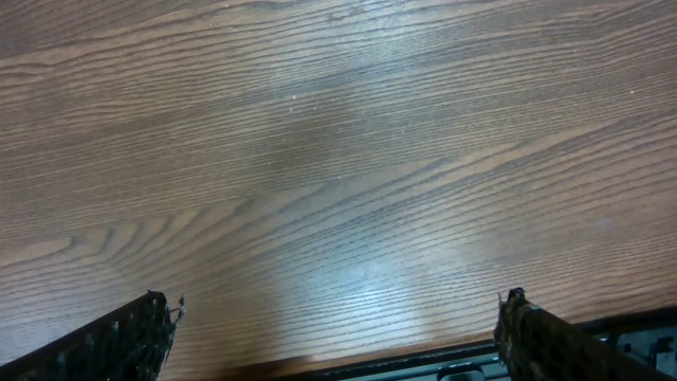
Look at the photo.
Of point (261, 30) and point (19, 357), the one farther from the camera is point (19, 357).
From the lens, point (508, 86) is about 29 centimetres away.
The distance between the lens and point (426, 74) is 29 centimetres.
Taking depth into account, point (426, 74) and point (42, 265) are 41 centimetres apart.
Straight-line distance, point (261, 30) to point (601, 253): 38 centimetres.
